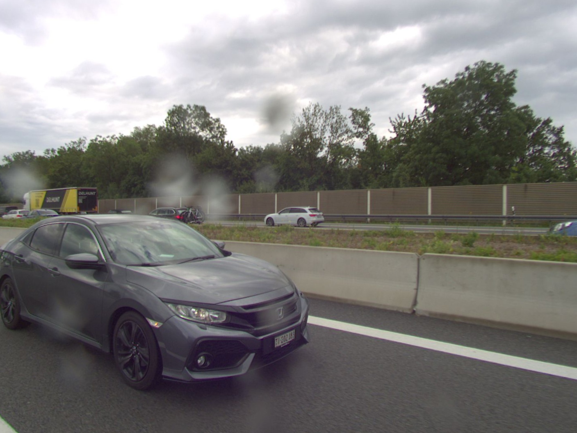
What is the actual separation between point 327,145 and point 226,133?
19.7 m

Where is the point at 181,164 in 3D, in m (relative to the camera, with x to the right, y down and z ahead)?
(-14.94, -7.00, 55.38)

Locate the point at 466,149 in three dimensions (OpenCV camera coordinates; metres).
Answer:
(14.12, -5.29, 34.36)

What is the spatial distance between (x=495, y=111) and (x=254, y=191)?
81.3 ft

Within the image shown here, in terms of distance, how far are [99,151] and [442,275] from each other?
69311 millimetres

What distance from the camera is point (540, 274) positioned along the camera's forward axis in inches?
203

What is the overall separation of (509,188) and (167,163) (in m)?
42.4

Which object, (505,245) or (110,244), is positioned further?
(505,245)

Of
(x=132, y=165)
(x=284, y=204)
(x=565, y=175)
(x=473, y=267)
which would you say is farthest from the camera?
(x=132, y=165)

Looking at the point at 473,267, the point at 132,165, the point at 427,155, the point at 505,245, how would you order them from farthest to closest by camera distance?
the point at 132,165 > the point at 427,155 > the point at 505,245 > the point at 473,267

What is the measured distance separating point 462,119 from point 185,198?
106ft

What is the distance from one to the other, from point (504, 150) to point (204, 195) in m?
32.4

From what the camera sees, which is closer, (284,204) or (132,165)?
(284,204)

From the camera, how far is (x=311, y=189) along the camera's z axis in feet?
147

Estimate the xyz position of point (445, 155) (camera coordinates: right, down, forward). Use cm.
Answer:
(1239, -471, 3389)

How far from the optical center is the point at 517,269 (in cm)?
528

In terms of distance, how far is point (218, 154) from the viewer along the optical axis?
51414mm

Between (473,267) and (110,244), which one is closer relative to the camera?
(473,267)

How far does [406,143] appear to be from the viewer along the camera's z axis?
41137 mm

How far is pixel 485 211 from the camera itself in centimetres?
3082

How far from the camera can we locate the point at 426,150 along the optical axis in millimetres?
36056

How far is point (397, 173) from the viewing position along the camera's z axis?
39.8 metres

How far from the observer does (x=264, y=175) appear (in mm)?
55526
